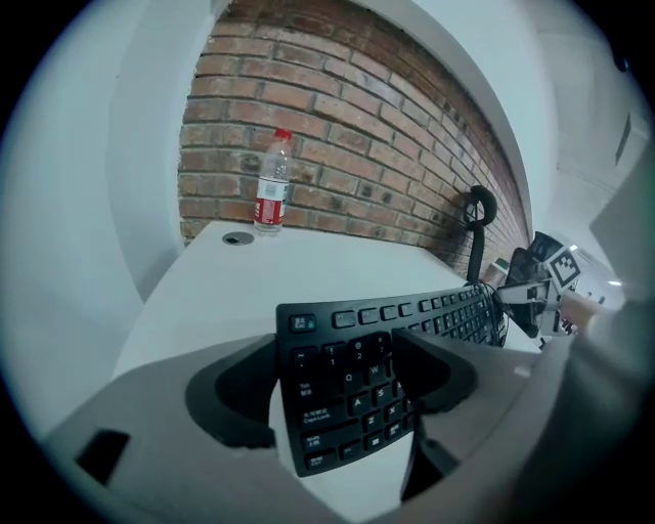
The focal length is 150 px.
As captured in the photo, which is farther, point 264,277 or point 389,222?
point 389,222

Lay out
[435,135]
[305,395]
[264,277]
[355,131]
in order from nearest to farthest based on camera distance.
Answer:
[305,395] < [264,277] < [355,131] < [435,135]

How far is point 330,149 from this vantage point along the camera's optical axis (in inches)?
13.49

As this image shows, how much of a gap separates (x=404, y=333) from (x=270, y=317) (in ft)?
0.47

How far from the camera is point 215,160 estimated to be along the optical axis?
10.67 inches

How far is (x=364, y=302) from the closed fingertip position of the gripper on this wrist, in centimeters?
2.8

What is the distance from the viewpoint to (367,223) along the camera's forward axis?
49.2cm

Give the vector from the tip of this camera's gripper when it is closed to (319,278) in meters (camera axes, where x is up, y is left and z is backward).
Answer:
(0.022, 0.027, -0.150)

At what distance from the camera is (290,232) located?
0.39 m

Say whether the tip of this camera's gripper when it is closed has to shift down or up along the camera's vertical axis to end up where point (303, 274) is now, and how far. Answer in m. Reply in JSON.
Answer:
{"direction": "up", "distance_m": 0.029}

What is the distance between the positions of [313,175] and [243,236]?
9.00 inches

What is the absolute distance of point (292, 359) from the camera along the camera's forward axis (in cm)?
9.2

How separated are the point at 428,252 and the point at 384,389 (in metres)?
0.66

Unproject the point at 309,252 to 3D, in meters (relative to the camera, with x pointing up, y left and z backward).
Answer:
(0.017, 0.047, -0.331)

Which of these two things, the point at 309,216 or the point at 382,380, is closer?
the point at 382,380

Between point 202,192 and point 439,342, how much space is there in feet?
1.60

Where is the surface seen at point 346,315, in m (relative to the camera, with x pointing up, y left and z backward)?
(-0.040, -0.011, -0.107)

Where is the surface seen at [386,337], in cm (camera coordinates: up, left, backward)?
(-5.9, -4.2, -10.8)

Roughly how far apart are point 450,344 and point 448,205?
733mm

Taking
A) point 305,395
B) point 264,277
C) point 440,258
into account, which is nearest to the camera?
point 305,395

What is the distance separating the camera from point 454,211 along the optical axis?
23.59 inches

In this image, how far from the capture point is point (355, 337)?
0.342 feet

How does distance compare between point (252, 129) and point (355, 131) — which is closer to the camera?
point (252, 129)

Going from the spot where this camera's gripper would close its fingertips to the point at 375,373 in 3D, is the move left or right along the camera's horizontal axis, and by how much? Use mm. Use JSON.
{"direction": "right", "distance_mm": 25}

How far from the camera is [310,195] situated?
39.2 cm

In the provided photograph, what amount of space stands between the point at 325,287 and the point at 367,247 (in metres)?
0.25

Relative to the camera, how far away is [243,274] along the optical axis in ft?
0.70
